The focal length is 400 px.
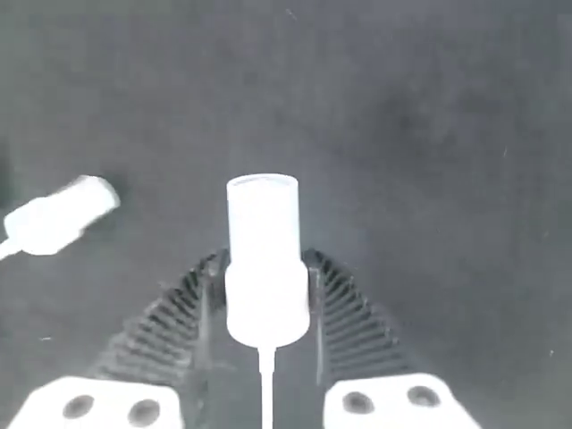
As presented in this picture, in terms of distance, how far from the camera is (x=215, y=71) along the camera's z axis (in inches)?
7.71

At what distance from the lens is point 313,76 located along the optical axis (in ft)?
0.653

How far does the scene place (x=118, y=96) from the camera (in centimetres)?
19.5

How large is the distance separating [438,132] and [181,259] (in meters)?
0.148

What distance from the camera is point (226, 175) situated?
0.673ft

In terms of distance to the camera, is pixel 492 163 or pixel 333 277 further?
pixel 492 163

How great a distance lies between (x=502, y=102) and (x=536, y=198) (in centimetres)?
5.5

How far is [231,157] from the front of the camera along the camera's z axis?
204mm

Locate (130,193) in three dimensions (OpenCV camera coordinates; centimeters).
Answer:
(-8.2, -1.1, 20.4)

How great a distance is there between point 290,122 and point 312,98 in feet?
0.053

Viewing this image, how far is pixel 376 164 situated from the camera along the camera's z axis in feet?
0.684

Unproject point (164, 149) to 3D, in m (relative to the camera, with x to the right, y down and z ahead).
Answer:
(-0.064, -0.033, 0.201)

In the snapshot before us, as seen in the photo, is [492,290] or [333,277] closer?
[333,277]

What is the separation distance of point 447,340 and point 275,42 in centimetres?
18.4

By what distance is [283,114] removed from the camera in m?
0.202

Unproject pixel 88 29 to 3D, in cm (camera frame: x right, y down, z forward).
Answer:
(-9.6, -8.7, 18.9)

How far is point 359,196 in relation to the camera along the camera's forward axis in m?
0.211

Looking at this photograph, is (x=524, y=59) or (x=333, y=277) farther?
(x=524, y=59)

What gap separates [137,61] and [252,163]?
0.072 m

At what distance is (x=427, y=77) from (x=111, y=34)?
0.154m

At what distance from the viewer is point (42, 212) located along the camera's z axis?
0.184 m
